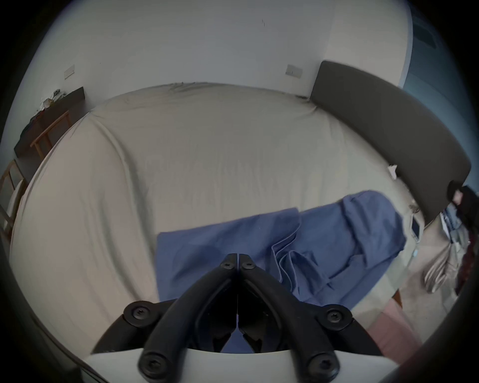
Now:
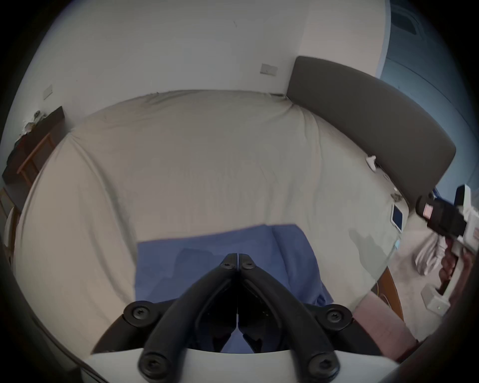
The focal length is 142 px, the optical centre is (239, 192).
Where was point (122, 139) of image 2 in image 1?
[144, 121]
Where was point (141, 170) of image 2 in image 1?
[166, 152]
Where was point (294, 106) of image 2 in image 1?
[318, 109]
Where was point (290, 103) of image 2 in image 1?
[314, 106]
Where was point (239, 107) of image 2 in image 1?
[266, 103]
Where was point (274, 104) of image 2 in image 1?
[299, 105]
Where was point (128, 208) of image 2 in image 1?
[148, 190]
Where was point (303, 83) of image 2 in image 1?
[327, 88]
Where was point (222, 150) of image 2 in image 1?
[255, 141]
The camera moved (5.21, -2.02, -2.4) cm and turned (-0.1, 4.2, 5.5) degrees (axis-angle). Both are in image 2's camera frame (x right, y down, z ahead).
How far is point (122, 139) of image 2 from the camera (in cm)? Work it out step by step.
Match in image 1: (144, 121)
Lens distortion: too large to triangulate
Depth by eye: about 42.3 cm
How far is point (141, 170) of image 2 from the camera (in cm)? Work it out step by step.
Match in image 1: (166, 152)
Lens distortion: too large to triangulate
Depth by eye: about 32.1 cm
